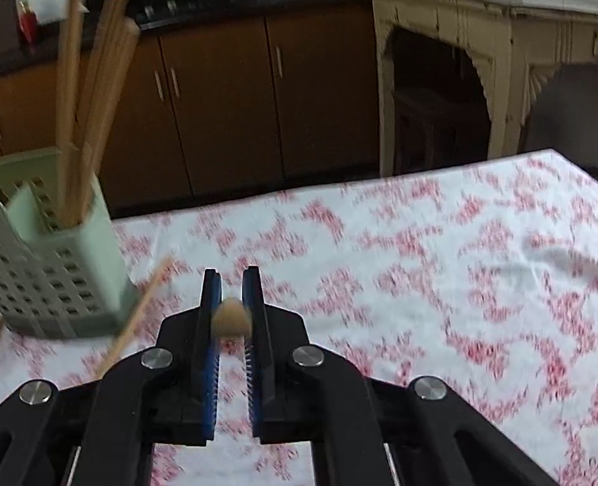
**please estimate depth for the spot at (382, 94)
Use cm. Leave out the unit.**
138.9

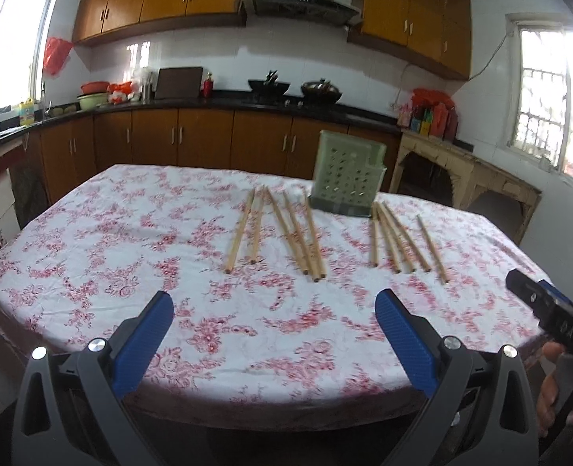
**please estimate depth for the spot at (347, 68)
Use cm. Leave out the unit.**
173.0

